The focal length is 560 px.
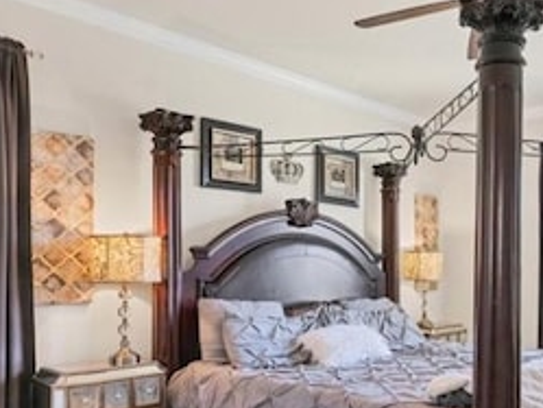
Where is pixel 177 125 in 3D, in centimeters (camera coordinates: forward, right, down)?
(367, -49, -43)

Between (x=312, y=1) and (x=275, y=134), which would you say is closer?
(x=312, y=1)

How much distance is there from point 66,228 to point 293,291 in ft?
4.89

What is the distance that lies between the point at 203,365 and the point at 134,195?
44.8 inches

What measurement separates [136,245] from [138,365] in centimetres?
66

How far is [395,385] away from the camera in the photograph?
8.73ft

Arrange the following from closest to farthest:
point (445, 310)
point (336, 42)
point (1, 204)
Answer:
point (1, 204)
point (336, 42)
point (445, 310)

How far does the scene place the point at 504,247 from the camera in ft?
6.20

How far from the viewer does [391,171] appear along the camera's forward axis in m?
4.88

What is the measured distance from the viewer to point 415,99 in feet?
16.5

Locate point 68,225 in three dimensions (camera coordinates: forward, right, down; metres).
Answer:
(3.54, -1.06, 0.16)

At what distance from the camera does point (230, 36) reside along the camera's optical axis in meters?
3.95

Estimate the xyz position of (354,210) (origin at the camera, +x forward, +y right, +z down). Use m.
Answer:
(4.94, 0.75, 0.07)

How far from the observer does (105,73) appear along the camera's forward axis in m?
3.79

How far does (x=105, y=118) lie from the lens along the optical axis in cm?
377

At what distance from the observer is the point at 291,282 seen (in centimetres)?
417

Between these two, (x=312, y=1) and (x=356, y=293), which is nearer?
(x=312, y=1)

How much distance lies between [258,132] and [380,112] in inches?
59.6

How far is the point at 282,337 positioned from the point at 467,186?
291cm

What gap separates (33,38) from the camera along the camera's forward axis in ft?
11.8

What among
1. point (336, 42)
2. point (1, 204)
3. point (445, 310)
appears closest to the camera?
point (1, 204)

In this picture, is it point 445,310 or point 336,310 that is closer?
point 336,310

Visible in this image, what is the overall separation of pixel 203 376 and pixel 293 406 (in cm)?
79
